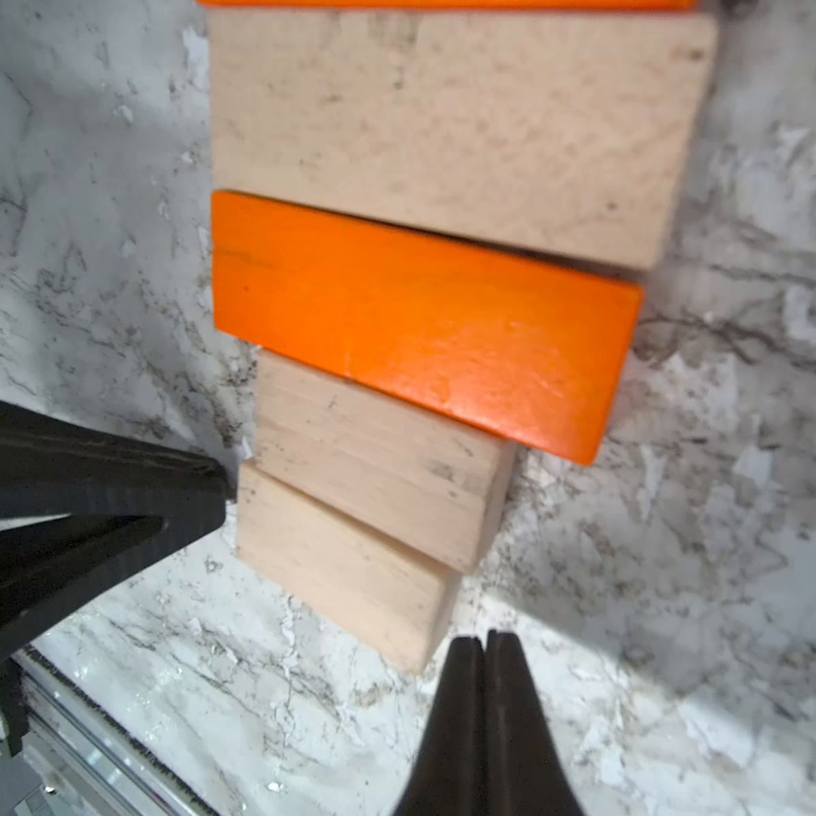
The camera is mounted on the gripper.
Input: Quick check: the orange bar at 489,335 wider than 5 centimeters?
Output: No.
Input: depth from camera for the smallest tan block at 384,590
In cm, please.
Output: 10.0 centimeters.
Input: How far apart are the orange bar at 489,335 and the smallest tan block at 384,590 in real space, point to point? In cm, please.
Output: 5.8 centimeters.
